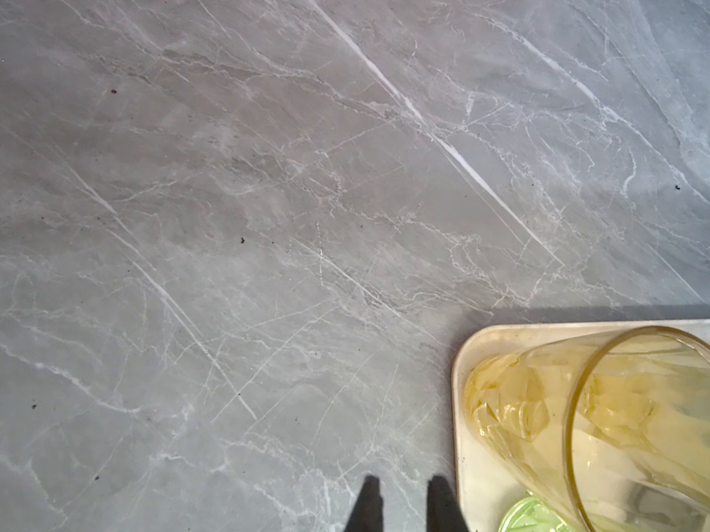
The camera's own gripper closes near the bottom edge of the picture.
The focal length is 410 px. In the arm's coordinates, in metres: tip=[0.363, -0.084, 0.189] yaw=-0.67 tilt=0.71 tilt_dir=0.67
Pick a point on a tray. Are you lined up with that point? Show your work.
Tray: pixel (491, 491)
Spot straight below the gripper: (349, 417)
Gap right in the image ~ 0.094 m
Gap up in the image ~ -0.046 m
Image right, in the arm's axes = (cos(yaw), sin(yaw)) = (cos(-0.67), sin(-0.67)) = (0.784, -0.621)
Image up, in the arm's axes = (-sin(yaw), cos(yaw)) = (0.621, 0.784)
Move = gap right * image right + gap up * image up = 0.094 * (0.784, -0.621) + (-0.046) * (0.621, 0.784) = (0.045, -0.094) m
Target = tip + move = (0.363, -0.084) + (0.045, -0.094) = (0.408, -0.178) m
Distance to move = sqrt(0.045**2 + (-0.094)**2) = 0.104 m
Lined up (within 0.02 m)? 0.104 >= 0.02, so no
